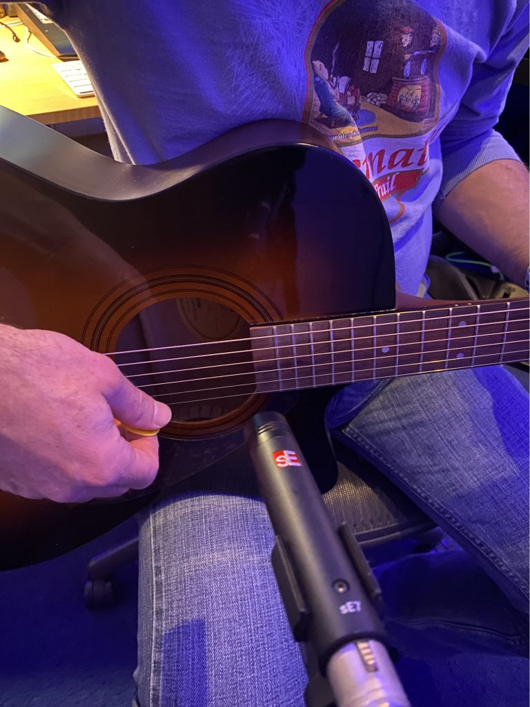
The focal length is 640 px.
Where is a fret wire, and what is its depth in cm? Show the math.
Location: (397, 344)
Edges: (395, 375), (398, 312)
Size in pixels = sqrt((398 - 395)^2 + (375 - 312)^2) = 63 px
Actual size: about 4.9 cm
Distance from the camera = focal length * actual size / size in pixels = 640 * 4.9 / 63 = 49.8 cm
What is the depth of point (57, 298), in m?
0.450
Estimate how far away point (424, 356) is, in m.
0.507
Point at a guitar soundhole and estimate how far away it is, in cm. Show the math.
Location: (190, 357)
Edges: (126, 325), (254, 391)
Size in pixels = sqrt((254 - 126)^2 + (391 - 325)^2) = 144 px
Actual size: about 10.8 cm
Distance from the camera = focal length * actual size / size in pixels = 640 * 10.8 / 144 = 48.0 cm
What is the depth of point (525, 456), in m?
0.577
